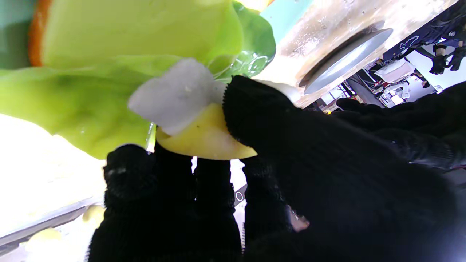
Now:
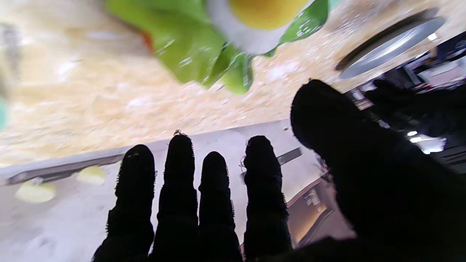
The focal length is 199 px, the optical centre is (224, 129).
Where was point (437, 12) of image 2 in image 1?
[384, 24]
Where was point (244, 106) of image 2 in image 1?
hidden
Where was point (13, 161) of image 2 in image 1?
out of view
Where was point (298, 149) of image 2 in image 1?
hidden
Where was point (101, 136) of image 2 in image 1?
[46, 200]
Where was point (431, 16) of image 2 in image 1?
[380, 28]
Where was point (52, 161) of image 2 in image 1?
out of view
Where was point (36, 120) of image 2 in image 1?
out of view
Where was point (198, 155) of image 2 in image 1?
hidden
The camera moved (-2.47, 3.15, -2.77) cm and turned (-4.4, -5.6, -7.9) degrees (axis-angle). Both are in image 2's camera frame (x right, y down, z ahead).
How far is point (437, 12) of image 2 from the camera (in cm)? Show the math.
Same point in image 1: (384, 24)
Lens distortion: too large to triangulate
Depth ≈ 33.5 cm
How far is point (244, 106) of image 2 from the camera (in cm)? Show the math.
Same point in image 1: hidden, so can't triangulate
Depth ≈ 47.3 cm
